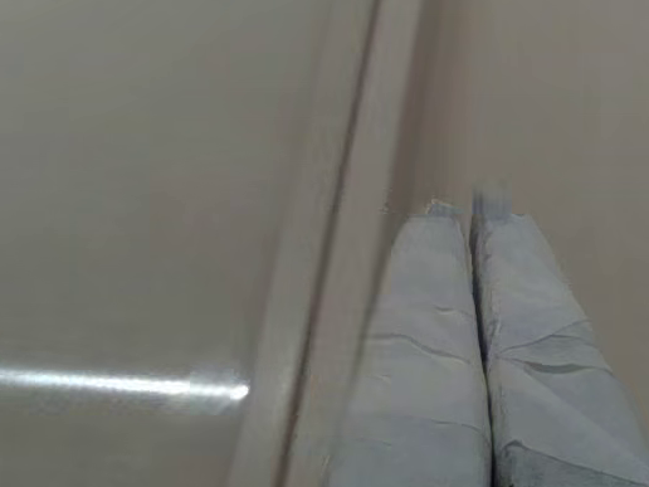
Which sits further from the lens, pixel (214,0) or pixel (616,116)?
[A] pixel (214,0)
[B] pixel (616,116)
A

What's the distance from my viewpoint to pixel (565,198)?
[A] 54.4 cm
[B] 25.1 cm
B

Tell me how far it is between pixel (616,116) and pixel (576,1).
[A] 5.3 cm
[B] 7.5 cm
A

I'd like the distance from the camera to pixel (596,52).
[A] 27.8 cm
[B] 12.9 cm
A

